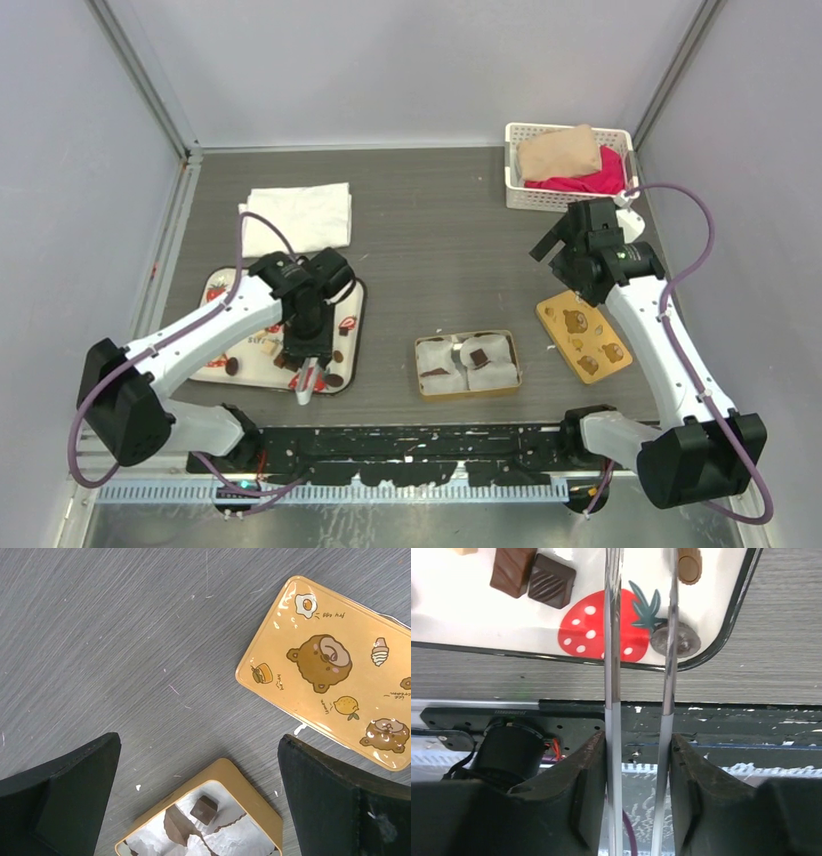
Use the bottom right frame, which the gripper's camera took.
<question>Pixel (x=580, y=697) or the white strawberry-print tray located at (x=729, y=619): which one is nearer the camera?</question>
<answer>white strawberry-print tray located at (x=729, y=619)</answer>
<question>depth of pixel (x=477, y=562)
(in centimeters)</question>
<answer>19.4</answer>
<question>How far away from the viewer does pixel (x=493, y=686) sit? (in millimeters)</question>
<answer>284</answer>
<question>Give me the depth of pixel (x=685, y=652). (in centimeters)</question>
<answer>20.6</answer>
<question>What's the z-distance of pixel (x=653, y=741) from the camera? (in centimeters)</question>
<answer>31.9</answer>
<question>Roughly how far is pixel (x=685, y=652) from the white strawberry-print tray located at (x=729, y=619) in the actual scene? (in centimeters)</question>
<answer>3.8</answer>
